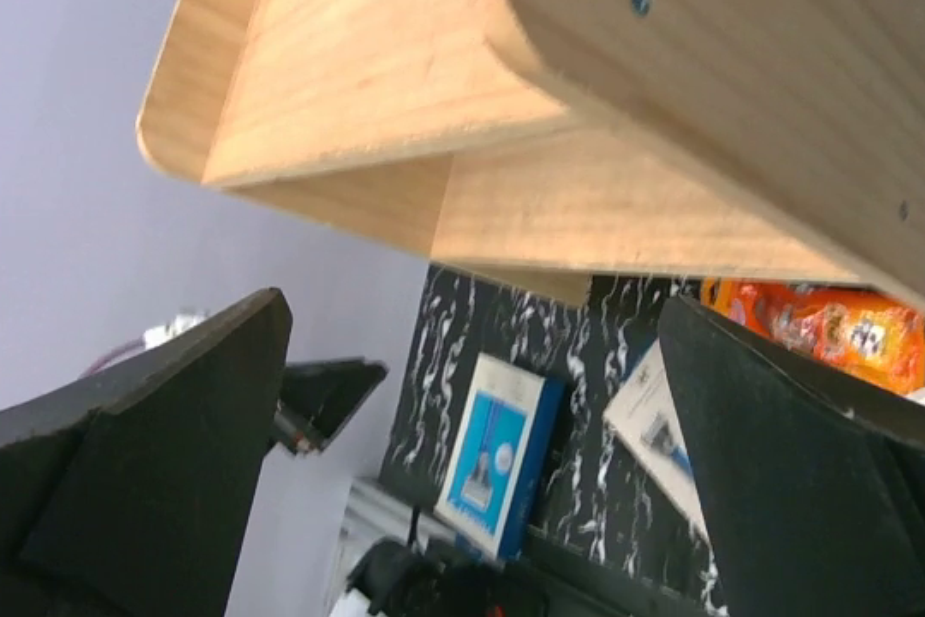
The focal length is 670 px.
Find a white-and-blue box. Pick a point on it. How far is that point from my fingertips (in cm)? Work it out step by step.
Where the fingertips would meet: at (466, 304), depth ≈ 14.9 cm
White-and-blue box: at (511, 410), depth ≈ 73.2 cm
Forward = object depth - fingertip depth = 73.2 - 14.9 = 58.3 cm
Right of the fingertips ≈ 4.2 cm
Down from the fingertips ≈ 19.2 cm
Straight-line distance = √(forward² + right² + down²) = √(58.3² + 4.2² + 19.2²) = 61.5 cm
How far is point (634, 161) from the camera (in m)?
0.461
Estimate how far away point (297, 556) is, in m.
0.932
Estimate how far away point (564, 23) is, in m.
0.181
